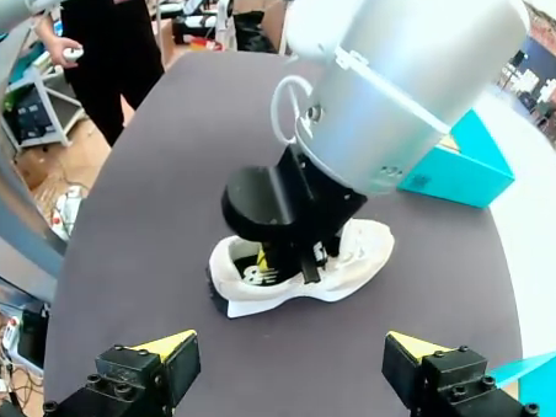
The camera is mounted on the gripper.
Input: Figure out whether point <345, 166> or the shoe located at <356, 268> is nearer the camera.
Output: point <345, 166>
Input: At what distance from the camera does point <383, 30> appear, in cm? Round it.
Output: 11 cm
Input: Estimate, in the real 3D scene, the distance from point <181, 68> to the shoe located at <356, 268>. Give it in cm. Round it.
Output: 80 cm
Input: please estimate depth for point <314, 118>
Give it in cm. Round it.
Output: 17 cm
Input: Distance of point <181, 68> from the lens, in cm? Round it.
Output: 73 cm
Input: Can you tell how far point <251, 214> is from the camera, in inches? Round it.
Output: 8 in
